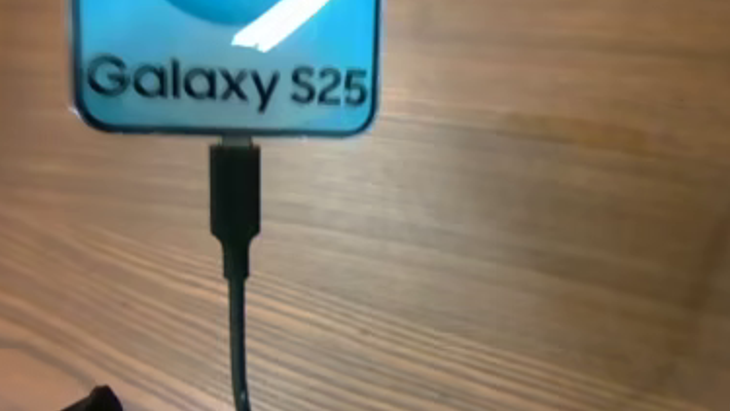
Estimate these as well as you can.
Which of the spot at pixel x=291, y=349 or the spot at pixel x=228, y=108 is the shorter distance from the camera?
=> spot at pixel x=228, y=108
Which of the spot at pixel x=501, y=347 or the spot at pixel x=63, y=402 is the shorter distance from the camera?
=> spot at pixel x=501, y=347
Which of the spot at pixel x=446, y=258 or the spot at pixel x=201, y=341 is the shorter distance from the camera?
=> spot at pixel x=446, y=258
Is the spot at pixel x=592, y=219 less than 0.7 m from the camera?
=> Yes
